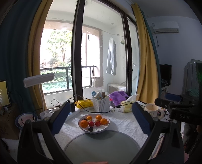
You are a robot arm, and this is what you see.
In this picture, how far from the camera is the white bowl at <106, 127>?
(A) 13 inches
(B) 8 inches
(A) 13 inches
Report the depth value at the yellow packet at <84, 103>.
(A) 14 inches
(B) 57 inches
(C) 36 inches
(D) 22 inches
(D) 22 inches
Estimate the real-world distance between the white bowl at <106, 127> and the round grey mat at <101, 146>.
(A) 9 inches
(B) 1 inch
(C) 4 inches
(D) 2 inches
(C) 4 inches
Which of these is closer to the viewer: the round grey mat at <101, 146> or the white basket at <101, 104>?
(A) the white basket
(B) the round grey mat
(B) the round grey mat
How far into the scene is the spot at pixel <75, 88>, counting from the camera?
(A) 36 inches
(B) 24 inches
(B) 24 inches
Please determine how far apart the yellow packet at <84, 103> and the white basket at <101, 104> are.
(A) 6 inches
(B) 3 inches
(A) 6 inches
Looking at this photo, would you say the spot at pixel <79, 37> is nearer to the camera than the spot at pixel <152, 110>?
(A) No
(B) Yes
(A) No
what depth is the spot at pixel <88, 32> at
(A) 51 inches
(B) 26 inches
(B) 26 inches
